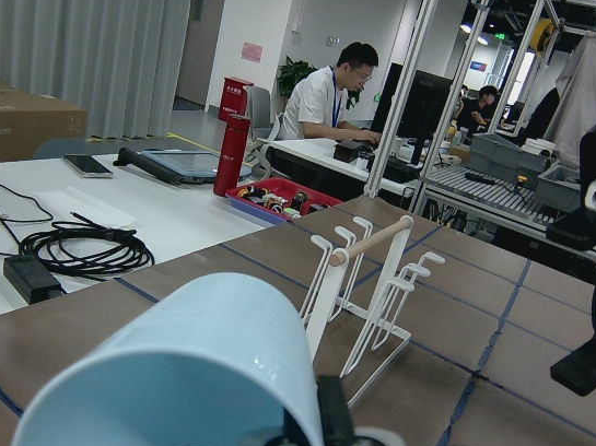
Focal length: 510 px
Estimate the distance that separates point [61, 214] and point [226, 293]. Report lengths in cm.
Around 98.9 centimeters
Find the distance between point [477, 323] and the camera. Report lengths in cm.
Around 89.4 centimeters
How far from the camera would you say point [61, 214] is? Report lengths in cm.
Around 103.5 centimeters
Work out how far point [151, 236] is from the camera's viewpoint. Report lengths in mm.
Around 1047 millimeters
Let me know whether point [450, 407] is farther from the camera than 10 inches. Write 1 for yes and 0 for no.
1
